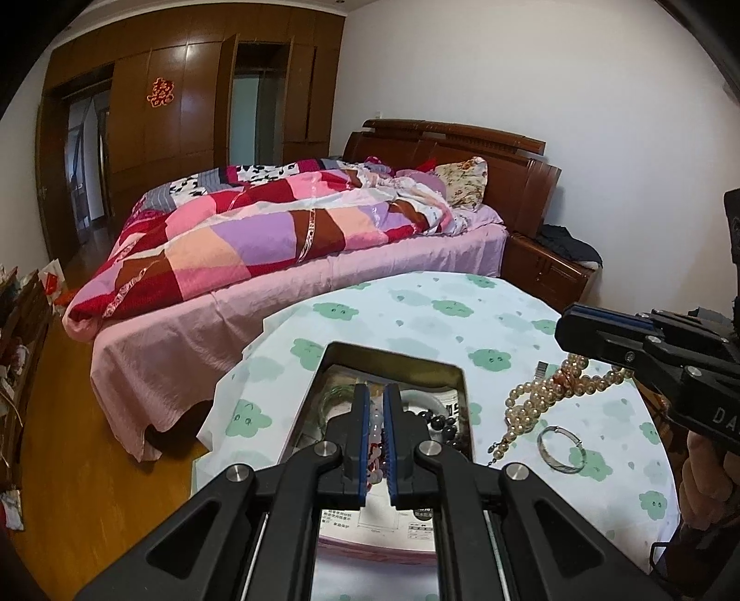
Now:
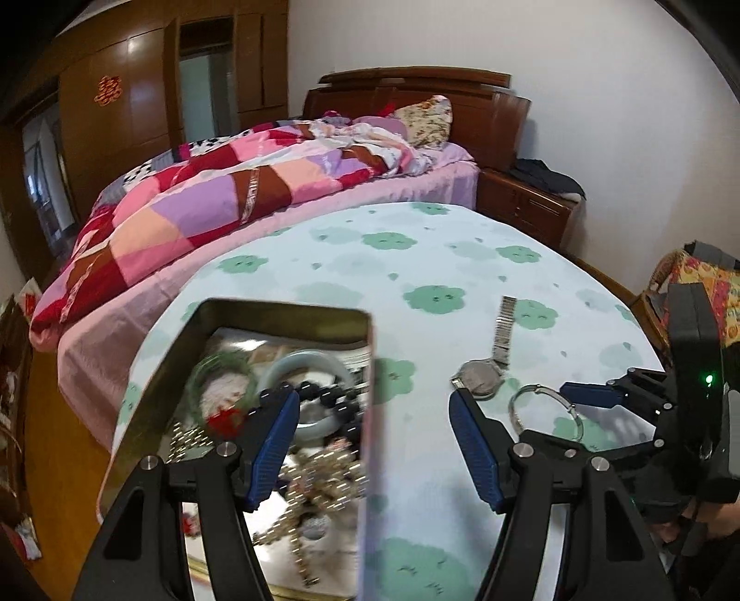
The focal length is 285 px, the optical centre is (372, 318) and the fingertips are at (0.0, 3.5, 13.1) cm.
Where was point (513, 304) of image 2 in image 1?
[545, 367]
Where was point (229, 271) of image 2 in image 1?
[325, 315]
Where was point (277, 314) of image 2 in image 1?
[382, 360]
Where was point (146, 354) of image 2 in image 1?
[258, 377]
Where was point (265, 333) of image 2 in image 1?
[367, 372]
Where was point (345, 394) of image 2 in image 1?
[447, 421]
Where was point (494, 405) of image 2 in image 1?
[530, 436]
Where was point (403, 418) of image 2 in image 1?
[477, 441]
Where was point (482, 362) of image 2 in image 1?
[523, 407]
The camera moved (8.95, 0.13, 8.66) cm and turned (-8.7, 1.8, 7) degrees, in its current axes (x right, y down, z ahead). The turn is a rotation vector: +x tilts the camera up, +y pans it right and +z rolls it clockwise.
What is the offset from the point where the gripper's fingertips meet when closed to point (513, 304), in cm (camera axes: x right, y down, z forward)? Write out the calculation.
Match in image 1: (545, 367)
Lens distortion: too large to triangulate
Estimated depth ≈ 26.3 cm
Right of the camera ≈ 14.2 cm
Down from the camera ≈ -1.4 cm
Offset = (right, down, depth) - fingertips = (14.2, -1.4, 26.3) - (0.0, 3.5, 13.1) = (14.2, -4.9, 13.2) cm
Is that point where the fingertips would close? no
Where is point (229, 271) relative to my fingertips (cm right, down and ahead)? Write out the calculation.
Match in image 1: (325, 315)
Lens distortion: too large to triangulate
Estimated depth ≈ 30.7 cm
Right of the camera ≈ -17.2 cm
Down from the camera ≈ -5.6 cm
Offset = (right, down, depth) - fingertips = (-17.2, -5.6, 30.7) - (0.0, 3.5, 13.1) = (-17.2, -9.1, 17.6) cm
Is that point where the fingertips would close? no
